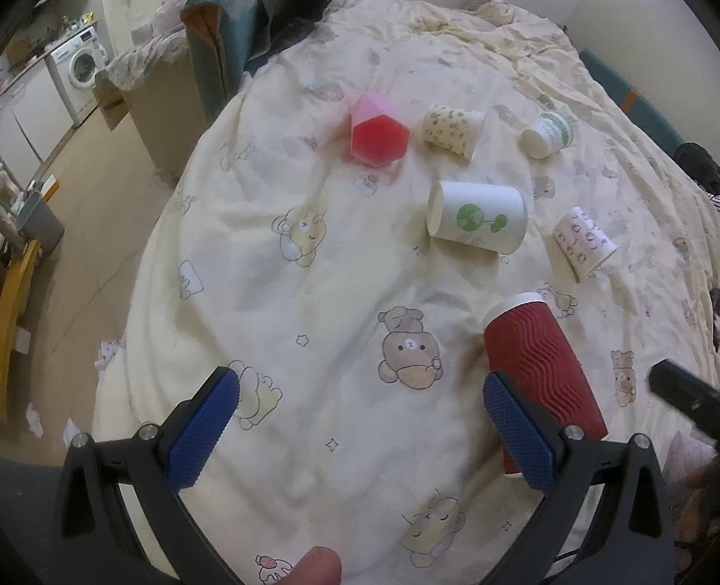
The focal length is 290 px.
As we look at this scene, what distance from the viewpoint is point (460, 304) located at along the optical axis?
0.242 meters

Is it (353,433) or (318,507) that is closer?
(318,507)

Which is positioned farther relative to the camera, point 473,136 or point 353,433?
point 473,136

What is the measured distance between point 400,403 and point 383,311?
0.242 ft

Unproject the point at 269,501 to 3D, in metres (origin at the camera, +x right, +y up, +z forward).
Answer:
(-0.055, -0.127, 0.134)

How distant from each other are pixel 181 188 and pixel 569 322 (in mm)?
402

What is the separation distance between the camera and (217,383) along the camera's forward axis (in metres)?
0.092

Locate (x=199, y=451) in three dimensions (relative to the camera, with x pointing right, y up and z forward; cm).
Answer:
(-5.1, -5.0, 7.0)

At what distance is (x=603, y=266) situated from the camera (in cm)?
28.8

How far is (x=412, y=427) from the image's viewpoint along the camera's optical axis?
0.187 metres

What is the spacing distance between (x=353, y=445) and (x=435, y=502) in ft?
0.234

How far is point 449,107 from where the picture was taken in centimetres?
29.4

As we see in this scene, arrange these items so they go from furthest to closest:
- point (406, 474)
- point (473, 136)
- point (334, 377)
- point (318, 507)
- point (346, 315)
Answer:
point (473, 136), point (346, 315), point (334, 377), point (406, 474), point (318, 507)

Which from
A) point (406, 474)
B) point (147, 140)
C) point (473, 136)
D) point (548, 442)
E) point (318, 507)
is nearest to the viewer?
point (548, 442)

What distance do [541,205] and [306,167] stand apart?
0.971 ft

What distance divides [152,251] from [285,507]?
0.818ft

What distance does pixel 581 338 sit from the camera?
0.239m

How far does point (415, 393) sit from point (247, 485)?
13.5 cm

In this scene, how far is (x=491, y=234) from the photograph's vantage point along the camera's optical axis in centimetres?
22.9

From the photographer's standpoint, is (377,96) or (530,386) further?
(377,96)

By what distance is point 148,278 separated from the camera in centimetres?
20.9

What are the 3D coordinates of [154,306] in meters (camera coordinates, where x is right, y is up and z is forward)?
(-0.163, -0.012, 0.186)

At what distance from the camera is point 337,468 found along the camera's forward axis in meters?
0.158
